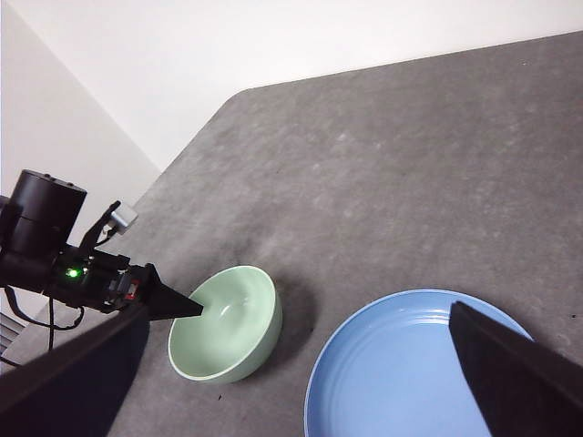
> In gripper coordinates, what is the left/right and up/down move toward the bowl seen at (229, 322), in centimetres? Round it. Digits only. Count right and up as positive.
[-9, -24]
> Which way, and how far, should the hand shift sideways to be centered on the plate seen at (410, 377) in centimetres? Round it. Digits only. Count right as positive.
+10
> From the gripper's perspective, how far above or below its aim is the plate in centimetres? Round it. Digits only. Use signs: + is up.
-19
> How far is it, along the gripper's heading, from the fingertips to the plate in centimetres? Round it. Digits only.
19
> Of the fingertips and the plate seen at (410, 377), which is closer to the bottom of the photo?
the plate seen at (410, 377)
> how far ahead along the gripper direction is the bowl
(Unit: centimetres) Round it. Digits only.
33
